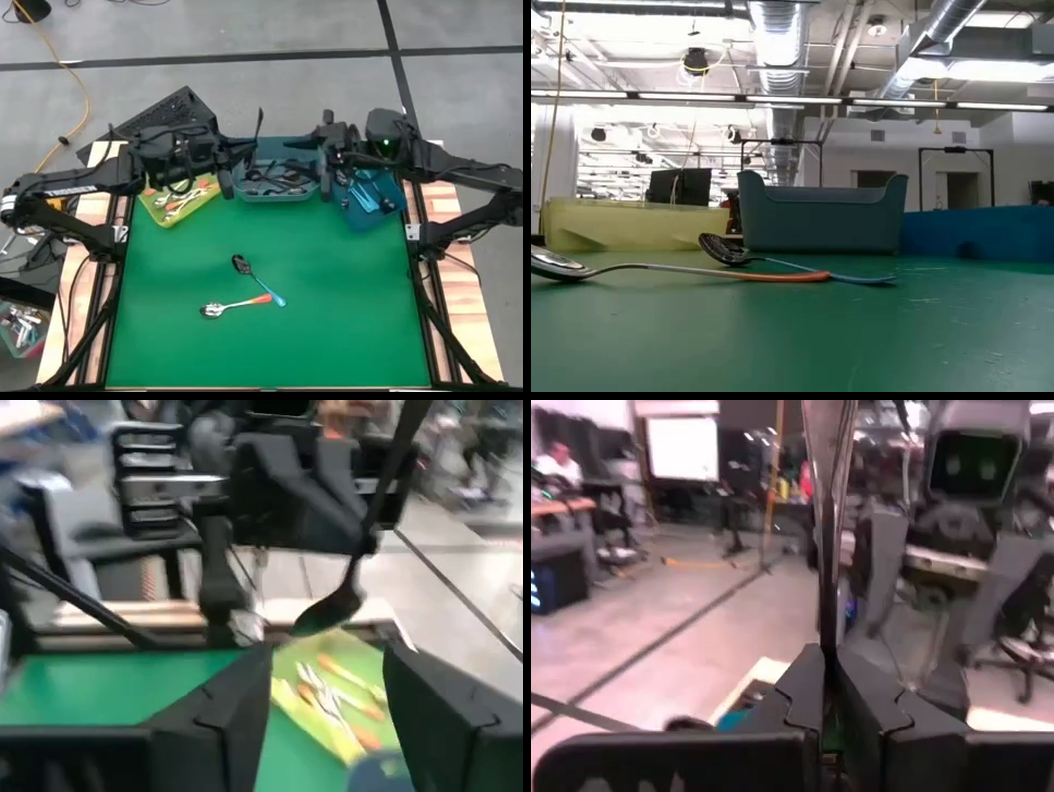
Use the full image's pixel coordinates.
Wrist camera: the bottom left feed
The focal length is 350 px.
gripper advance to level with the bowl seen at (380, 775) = 0.225 m.
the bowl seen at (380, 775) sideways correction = 0.095 m to the right.
